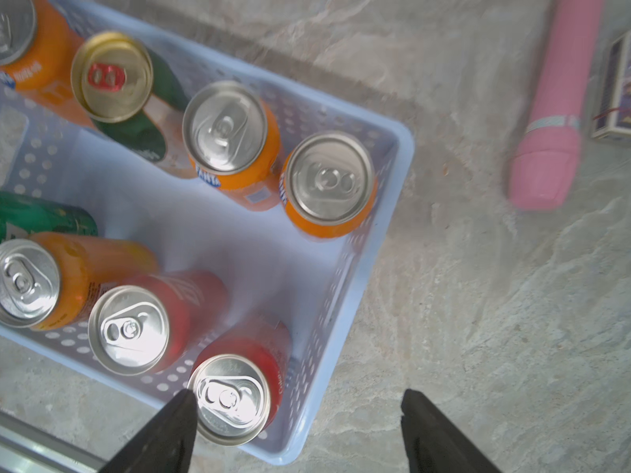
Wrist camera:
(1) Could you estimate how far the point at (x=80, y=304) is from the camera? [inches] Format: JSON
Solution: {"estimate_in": 6.8}
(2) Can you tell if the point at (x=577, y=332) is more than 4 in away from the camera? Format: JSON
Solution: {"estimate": true}
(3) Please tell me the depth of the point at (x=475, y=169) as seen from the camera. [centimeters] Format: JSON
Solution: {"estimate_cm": 28.5}
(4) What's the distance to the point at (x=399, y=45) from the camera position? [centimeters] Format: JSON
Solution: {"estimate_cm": 29.5}
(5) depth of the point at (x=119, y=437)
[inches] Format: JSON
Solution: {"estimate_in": 10.5}
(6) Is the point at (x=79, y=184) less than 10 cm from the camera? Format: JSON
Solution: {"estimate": false}
